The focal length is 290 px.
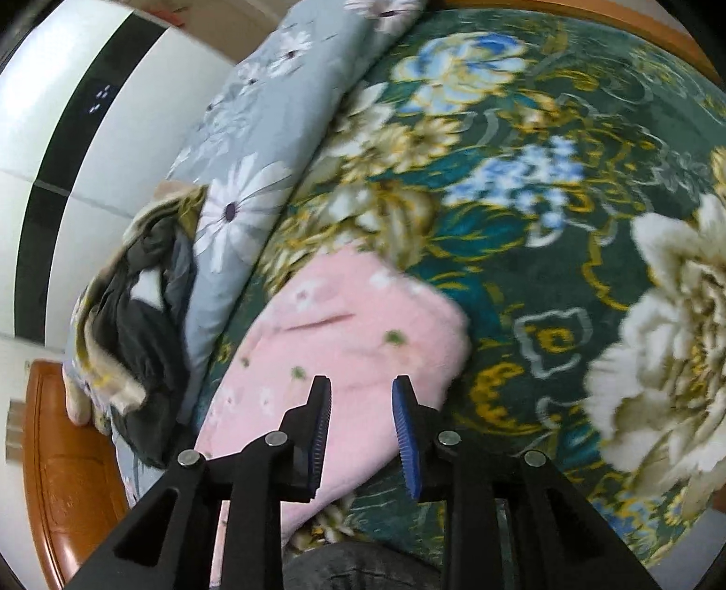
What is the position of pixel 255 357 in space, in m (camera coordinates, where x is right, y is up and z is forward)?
(-0.116, -0.066, 0.292)

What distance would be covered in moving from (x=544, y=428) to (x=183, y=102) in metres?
1.747

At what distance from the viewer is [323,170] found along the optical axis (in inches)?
14.09

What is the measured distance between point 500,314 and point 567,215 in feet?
0.311

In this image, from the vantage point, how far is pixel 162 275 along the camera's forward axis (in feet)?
1.329

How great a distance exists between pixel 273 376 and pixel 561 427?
252 mm

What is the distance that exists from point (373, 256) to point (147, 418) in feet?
1.559

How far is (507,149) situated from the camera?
0.703ft

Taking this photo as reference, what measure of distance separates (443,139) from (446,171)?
0.044 meters

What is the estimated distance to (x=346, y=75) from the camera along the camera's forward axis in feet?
1.111

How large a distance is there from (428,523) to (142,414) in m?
0.480

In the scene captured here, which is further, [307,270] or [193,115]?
[193,115]

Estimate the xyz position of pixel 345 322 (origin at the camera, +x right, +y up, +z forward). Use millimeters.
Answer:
(-13, -21, 217)

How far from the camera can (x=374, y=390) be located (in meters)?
0.191

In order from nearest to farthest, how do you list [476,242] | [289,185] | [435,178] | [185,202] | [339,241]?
[476,242], [435,178], [339,241], [289,185], [185,202]

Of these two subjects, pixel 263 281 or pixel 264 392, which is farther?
pixel 263 281

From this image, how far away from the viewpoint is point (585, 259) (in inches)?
6.28

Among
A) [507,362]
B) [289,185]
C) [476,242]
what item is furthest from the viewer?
[289,185]

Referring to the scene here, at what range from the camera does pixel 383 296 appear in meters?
0.201

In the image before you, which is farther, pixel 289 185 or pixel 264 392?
pixel 289 185

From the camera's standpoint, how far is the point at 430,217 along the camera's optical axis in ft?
0.810

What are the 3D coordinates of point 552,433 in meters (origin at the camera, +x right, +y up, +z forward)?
(0.129, -0.092, 0.147)

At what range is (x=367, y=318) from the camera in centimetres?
20.2
